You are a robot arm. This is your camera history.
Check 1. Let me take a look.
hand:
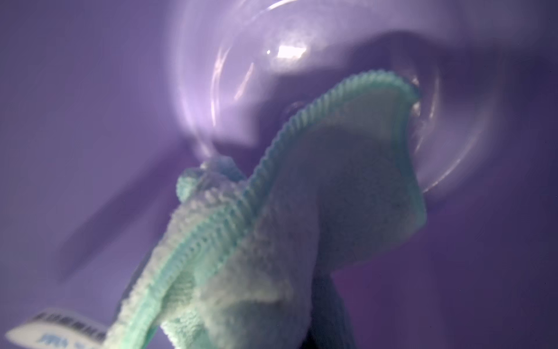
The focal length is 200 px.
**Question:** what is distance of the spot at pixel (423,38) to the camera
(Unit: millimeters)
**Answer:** approximately 86 mm

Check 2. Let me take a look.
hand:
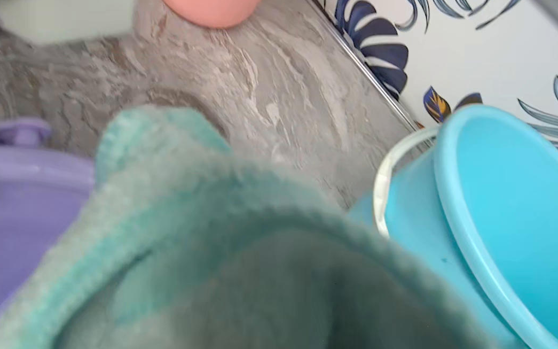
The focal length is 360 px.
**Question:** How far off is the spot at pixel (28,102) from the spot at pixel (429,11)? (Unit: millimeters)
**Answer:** approximately 574 mm

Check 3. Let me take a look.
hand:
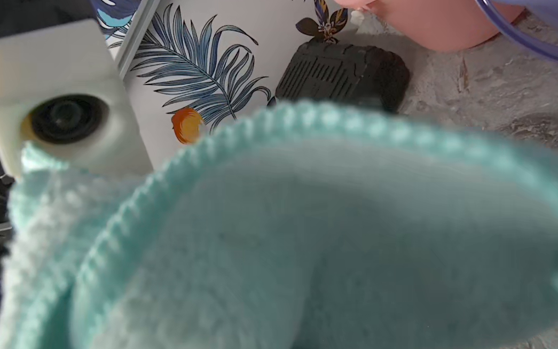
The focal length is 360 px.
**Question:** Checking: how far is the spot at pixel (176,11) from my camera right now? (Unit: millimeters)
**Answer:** approximately 672 mm

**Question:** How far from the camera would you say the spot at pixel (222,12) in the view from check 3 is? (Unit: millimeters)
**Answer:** approximately 708 mm

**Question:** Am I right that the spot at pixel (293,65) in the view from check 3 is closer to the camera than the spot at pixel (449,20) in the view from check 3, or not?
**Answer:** no

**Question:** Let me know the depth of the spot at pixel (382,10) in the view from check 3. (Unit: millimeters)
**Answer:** approximately 467 mm

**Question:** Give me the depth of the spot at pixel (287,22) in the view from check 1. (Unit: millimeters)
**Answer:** approximately 91 mm

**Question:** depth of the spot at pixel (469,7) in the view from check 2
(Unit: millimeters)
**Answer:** approximately 542 mm

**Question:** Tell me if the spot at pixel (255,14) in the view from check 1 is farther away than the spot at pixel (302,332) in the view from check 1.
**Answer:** yes

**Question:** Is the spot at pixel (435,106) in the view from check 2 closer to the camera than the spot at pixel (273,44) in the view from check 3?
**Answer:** yes

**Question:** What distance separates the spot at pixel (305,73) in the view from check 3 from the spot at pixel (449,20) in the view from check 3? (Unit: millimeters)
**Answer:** approximately 308 mm

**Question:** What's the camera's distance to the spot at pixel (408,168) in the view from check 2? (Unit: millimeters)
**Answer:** approximately 376 mm

